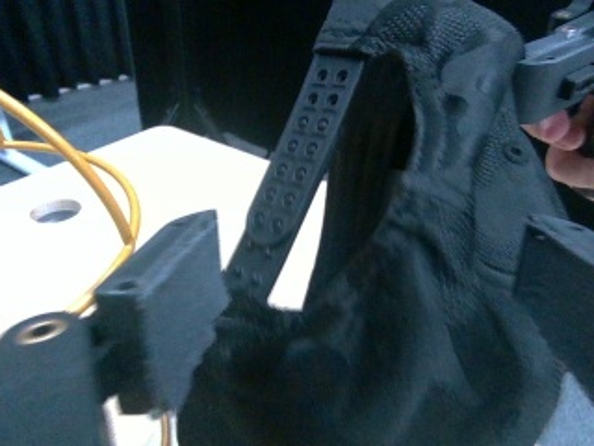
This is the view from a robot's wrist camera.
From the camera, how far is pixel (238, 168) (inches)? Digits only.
23.3
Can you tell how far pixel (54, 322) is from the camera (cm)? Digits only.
6.7
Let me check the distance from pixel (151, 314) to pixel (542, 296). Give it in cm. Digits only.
7.9
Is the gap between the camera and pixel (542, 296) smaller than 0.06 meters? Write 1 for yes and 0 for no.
0
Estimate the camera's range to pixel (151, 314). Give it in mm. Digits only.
69
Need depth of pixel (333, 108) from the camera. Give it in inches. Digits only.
5.9
